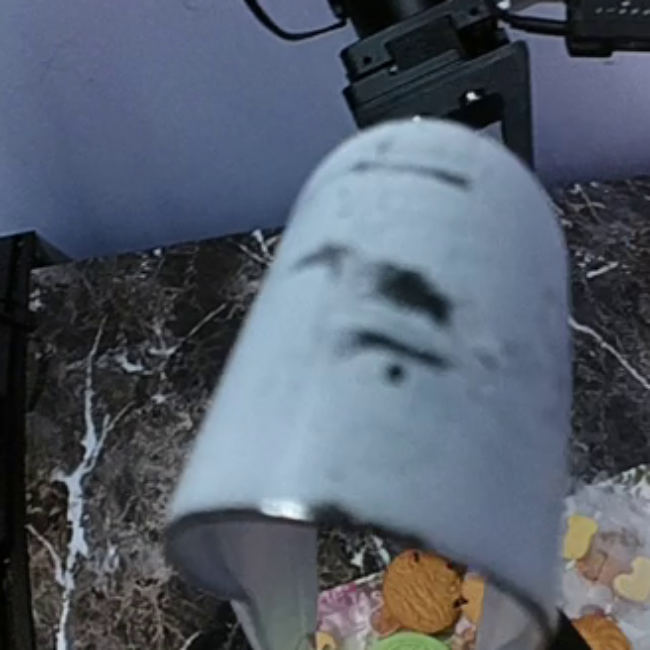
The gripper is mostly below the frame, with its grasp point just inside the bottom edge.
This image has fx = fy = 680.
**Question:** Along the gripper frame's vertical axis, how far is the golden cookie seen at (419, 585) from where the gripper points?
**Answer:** down by 17.3 centimetres

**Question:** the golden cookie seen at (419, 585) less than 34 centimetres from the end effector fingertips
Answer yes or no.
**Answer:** yes

